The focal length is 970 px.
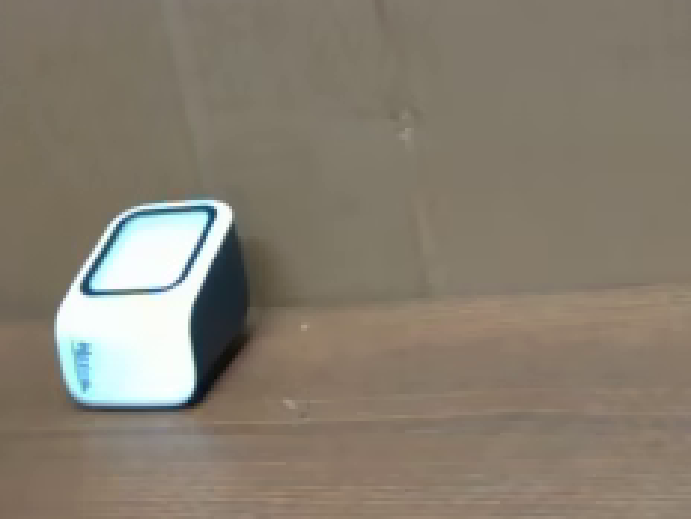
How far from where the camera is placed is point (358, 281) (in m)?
0.674

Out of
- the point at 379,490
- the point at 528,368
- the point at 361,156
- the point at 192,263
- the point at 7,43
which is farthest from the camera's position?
the point at 7,43

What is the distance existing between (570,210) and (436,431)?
19.2 cm

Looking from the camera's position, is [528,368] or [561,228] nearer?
[528,368]

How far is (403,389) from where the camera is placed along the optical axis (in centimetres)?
54.1

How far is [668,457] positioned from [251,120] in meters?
0.355

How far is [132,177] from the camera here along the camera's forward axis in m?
0.699

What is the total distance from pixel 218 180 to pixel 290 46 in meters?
0.109

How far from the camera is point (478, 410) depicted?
50.4 cm

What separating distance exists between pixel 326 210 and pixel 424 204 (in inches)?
2.71

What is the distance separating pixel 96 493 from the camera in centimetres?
49.8

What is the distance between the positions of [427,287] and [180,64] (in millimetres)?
220

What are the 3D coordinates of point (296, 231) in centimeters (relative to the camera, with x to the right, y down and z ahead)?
(-3.3, -1.9, 67.4)

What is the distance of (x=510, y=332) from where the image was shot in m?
0.582

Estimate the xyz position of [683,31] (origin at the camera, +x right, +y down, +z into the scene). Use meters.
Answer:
(0.192, -0.129, 0.550)

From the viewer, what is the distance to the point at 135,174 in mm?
697

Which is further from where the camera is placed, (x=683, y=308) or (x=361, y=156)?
(x=361, y=156)

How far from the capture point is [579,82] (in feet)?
1.899

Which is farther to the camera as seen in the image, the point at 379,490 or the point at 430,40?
the point at 430,40

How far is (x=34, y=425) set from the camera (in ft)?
1.924

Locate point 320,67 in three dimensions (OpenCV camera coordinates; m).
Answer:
(-0.015, -0.120, 0.625)

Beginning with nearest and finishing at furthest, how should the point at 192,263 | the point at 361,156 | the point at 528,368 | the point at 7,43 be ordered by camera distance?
the point at 528,368
the point at 192,263
the point at 361,156
the point at 7,43

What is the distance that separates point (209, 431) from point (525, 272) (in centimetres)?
23.3
